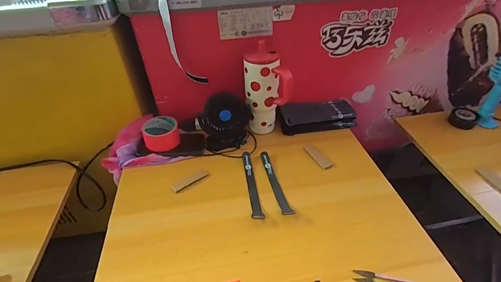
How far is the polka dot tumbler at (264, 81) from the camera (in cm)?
67.8
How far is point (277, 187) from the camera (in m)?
0.608
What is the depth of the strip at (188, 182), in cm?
62.6
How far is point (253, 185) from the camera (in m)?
0.606
